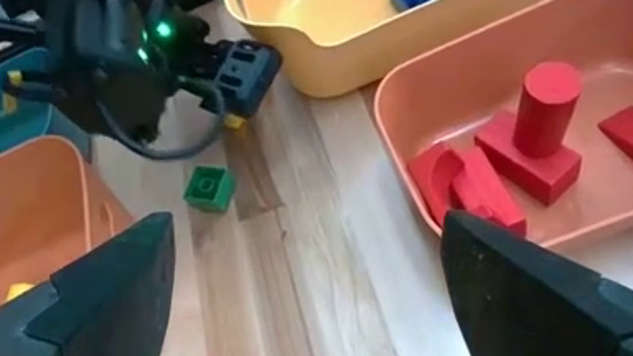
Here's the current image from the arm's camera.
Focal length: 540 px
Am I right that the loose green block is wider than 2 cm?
Yes.
